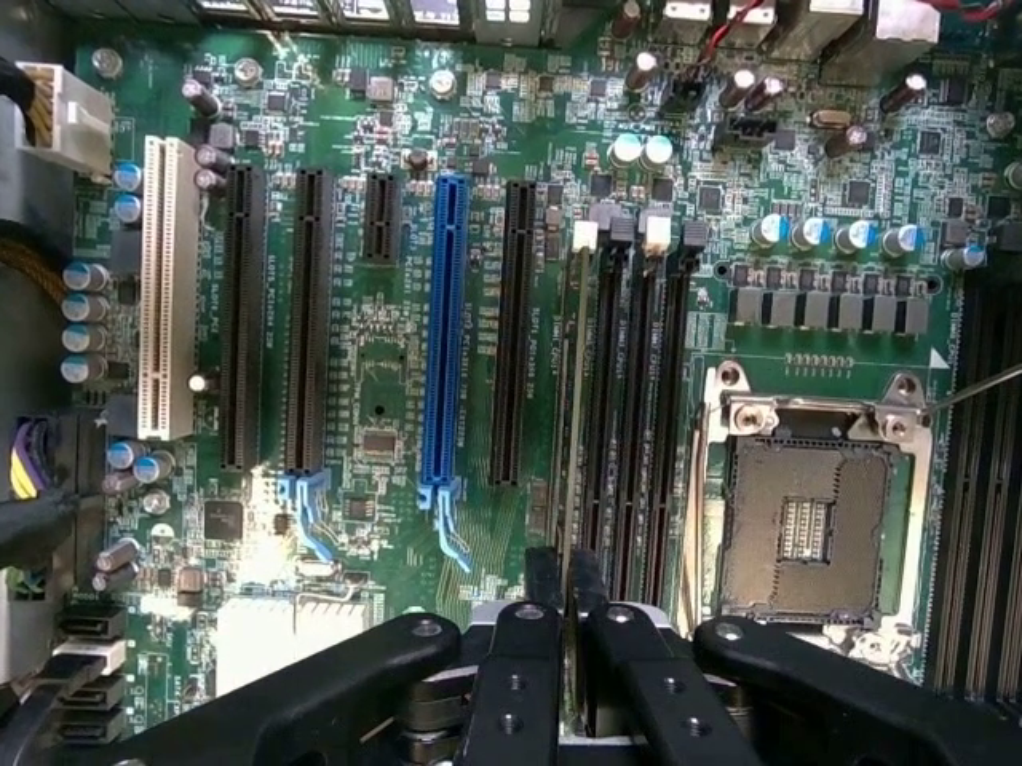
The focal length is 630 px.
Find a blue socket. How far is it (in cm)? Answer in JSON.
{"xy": [449, 334], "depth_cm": 18.2}
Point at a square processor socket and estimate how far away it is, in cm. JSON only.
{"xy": [815, 519], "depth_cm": 19.6}
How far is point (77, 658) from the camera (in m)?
0.185
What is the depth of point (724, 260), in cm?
19.1
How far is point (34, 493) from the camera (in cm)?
15.2
